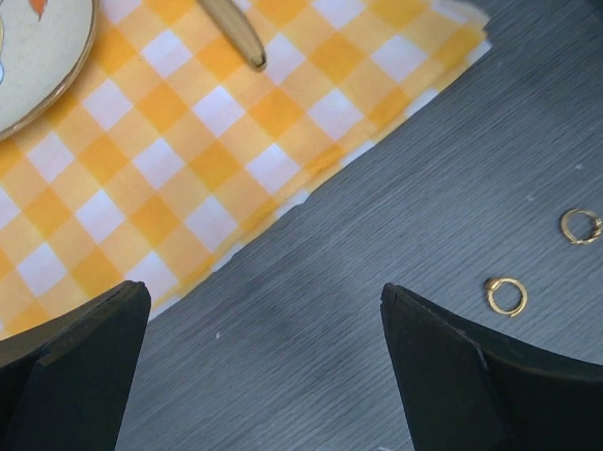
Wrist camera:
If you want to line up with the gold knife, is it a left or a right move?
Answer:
left
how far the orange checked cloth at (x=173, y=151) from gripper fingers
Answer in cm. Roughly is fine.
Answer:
14
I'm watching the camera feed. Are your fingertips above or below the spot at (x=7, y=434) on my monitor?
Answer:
above
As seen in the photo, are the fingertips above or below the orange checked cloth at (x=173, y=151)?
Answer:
below
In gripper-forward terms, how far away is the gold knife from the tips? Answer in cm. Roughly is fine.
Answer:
18
